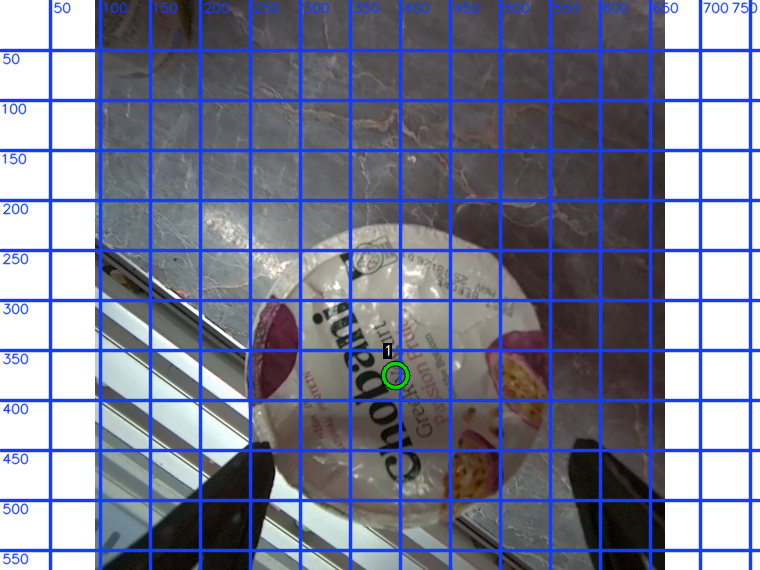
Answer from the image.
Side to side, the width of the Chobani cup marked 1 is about 8 cm.
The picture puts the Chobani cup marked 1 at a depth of 9 cm.
